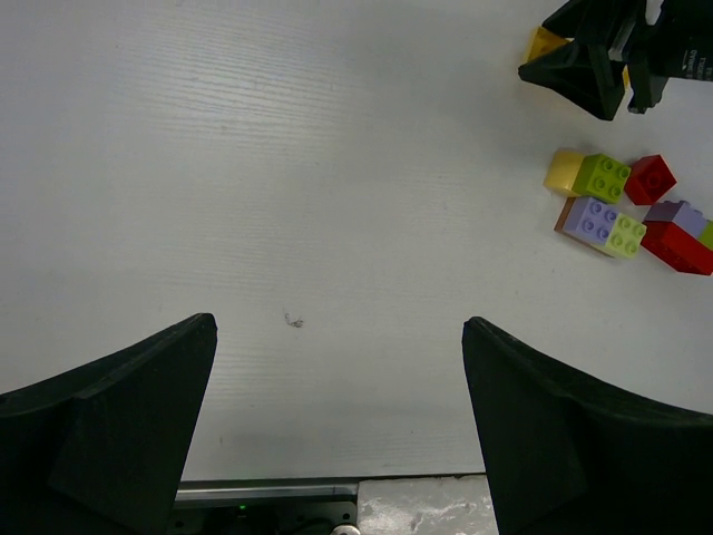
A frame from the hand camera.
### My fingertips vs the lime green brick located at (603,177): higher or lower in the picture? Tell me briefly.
In the picture, the fingertips appear lower than the lime green brick located at (603,177).

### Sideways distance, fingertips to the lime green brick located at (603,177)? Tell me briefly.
About 20.8 centimeters to the right.

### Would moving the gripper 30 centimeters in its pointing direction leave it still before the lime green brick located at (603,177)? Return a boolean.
false

